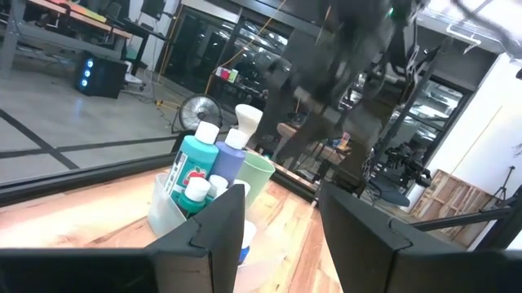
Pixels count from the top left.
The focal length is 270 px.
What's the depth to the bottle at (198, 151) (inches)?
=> 13.3 inches
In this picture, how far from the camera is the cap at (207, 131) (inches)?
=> 13.6 inches
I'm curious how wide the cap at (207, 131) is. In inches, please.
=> 1.1 inches
